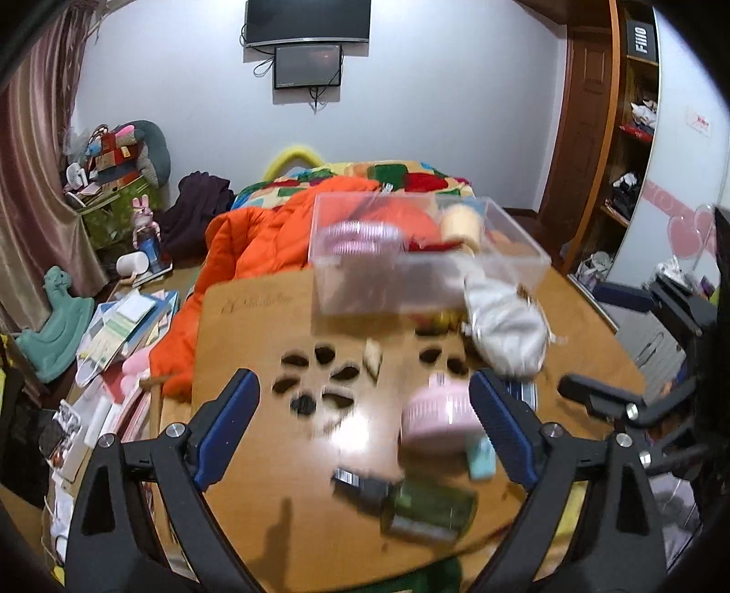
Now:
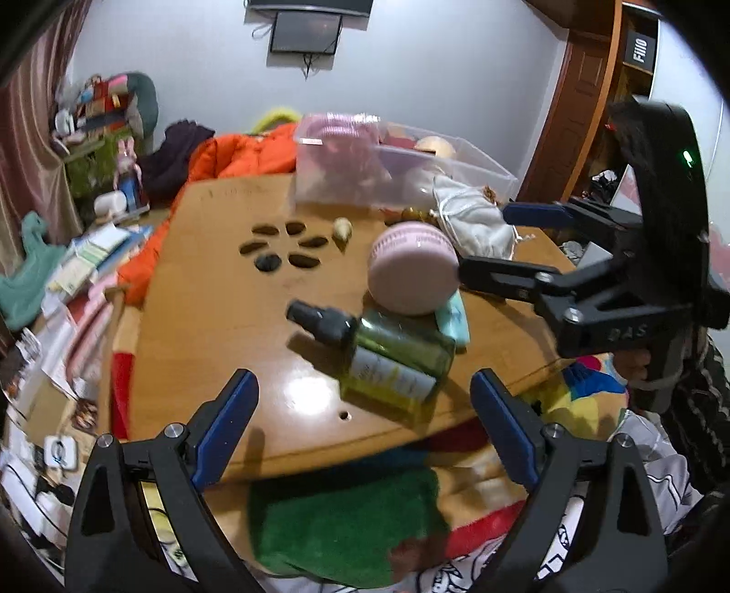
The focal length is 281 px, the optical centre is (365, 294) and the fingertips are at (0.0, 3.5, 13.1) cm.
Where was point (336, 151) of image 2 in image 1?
[357, 266]
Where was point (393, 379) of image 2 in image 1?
[425, 531]
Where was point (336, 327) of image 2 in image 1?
[376, 495]
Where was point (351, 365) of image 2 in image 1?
[391, 526]
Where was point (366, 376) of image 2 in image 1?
[403, 530]
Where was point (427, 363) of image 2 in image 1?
[454, 523]
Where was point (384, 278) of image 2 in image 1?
[418, 443]
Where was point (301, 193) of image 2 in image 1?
[325, 302]
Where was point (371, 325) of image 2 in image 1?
[406, 496]
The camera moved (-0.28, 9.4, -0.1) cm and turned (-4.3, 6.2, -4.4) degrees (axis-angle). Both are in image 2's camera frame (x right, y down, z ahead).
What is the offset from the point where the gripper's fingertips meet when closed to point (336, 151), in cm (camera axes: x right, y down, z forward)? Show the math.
Match in image 1: (357, 266)
Lens distortion: too large to triangulate
Depth by eye ≈ 24.4 cm
Right of the camera ≈ -2.7 cm
Down from the camera ≈ -13.8 cm
Offset = (right, down, depth) - fingertips = (-2.7, -13.8, 24.4) - (0.0, 3.5, 13.1) = (-2.7, -17.3, 11.3) cm
Between the fingers? no
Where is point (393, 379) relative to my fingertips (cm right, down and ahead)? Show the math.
Match in image 1: (425, 531)
Lens distortion: too large to triangulate
Depth by eye ≈ 13.3 cm
Right of the camera = (x - centre x) × depth / focal length = (393 - 365) × 13.3 / 281 = 1.3 cm
Down from the camera = (y - centre y) × depth / focal length = (379 - 294) × 13.3 / 281 = 4.0 cm
Offset = (right, down, depth) - fingertips = (1.3, 4.0, 13.3) - (0.0, 3.5, 13.1) = (1.3, 0.5, 0.2) cm
Between the fingers? yes
